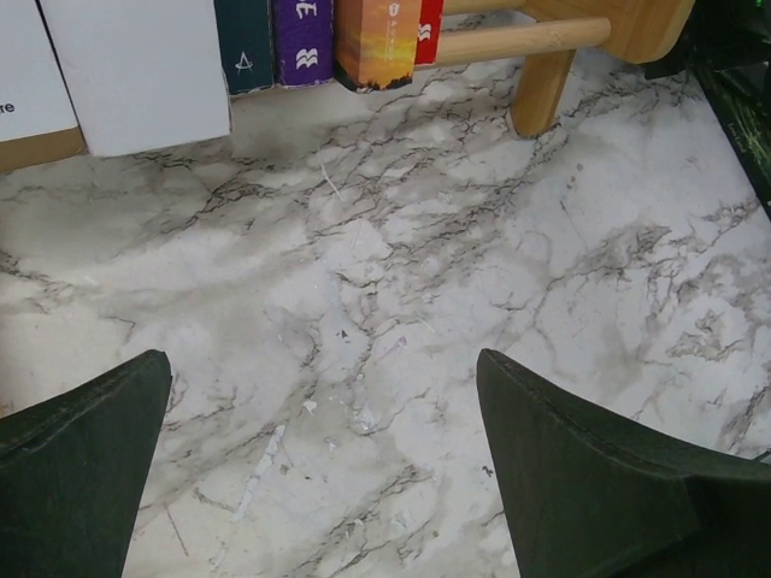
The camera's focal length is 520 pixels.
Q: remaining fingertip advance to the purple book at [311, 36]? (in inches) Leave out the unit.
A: 4.1
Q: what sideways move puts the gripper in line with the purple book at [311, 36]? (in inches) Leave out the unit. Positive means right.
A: -0.2
